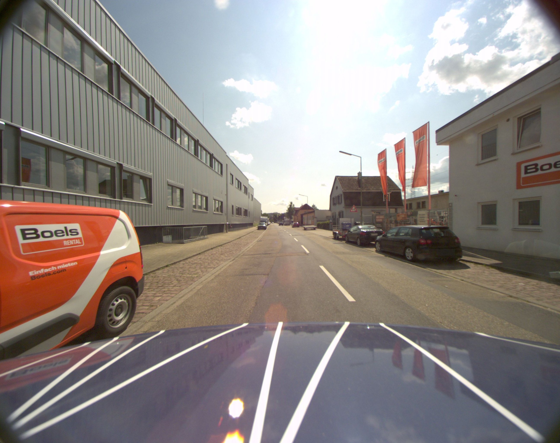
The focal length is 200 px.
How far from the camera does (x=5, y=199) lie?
5692 millimetres

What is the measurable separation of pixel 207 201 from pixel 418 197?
4240cm

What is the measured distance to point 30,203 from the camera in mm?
6255

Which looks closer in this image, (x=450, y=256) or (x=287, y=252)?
(x=450, y=256)

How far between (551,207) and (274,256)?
9898 mm

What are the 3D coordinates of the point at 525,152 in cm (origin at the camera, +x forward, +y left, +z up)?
(699, -870, 253)

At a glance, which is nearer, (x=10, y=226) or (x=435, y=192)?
(x=10, y=226)

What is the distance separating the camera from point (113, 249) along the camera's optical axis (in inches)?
113

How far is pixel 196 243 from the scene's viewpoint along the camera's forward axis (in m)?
14.3

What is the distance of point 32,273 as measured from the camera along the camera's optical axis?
1.89 m

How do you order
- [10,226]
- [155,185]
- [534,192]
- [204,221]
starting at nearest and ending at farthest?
[10,226] → [534,192] → [155,185] → [204,221]

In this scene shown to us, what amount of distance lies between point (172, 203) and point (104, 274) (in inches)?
519

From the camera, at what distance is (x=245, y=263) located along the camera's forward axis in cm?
828

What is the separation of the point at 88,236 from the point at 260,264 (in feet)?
19.0

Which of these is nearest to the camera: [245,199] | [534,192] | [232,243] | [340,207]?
[534,192]

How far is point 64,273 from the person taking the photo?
2.18 meters

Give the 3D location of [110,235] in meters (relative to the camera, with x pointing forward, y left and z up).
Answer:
(2.87, 2.48, -0.18)

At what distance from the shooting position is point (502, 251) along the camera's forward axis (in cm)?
777

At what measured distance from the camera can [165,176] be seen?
13.4 meters

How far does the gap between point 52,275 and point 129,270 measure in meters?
1.05

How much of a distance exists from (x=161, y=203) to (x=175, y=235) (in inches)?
87.8

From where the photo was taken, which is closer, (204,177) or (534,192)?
(534,192)

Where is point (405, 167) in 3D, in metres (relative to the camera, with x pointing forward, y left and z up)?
(15.19, -9.62, 4.31)
